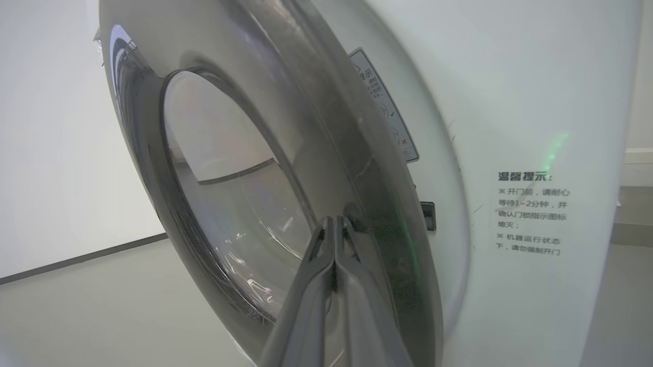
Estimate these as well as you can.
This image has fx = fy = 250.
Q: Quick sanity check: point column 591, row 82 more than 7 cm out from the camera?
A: Yes.
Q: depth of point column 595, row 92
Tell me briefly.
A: Around 10.4 cm.
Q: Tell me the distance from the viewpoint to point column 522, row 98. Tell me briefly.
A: 10.9 cm.
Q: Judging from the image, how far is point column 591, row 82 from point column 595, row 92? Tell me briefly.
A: They're about 0.5 cm apart.
